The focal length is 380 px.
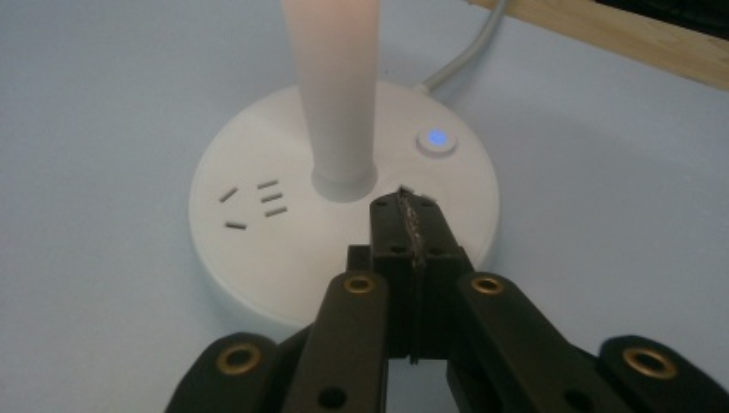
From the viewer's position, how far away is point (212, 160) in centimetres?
14.3

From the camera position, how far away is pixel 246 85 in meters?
0.211

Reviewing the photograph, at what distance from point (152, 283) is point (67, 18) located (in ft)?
0.697

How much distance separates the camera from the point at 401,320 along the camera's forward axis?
0.074 metres

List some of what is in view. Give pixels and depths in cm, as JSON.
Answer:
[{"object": "small button", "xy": [435, 138], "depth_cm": 14.8}]

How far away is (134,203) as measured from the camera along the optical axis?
0.547 feet

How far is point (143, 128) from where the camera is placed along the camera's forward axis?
192 millimetres

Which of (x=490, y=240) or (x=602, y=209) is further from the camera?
(x=602, y=209)

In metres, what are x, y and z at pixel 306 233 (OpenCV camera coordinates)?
(-0.019, 0.009, 0.127)

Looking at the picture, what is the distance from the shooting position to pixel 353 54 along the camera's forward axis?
8.5 centimetres

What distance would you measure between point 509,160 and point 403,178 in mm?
73

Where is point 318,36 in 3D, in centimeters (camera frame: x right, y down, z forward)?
(-1.0, -3.7, 8.2)

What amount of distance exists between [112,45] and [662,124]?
322 mm

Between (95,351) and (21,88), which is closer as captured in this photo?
(95,351)

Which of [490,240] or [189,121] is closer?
[490,240]

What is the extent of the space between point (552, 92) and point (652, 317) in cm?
12.9

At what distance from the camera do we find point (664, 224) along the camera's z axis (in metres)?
0.165

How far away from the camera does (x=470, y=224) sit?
12.9 centimetres
